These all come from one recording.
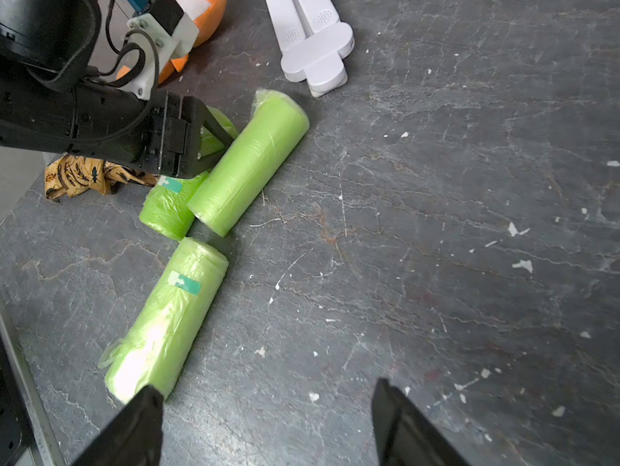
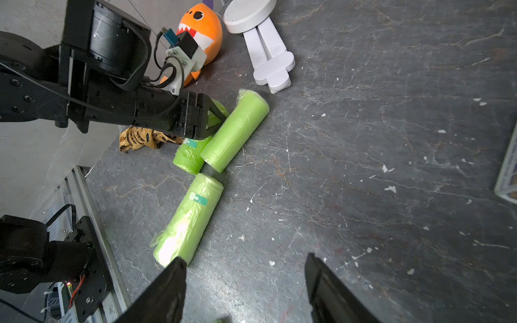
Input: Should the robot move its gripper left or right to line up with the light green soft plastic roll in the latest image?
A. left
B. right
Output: A
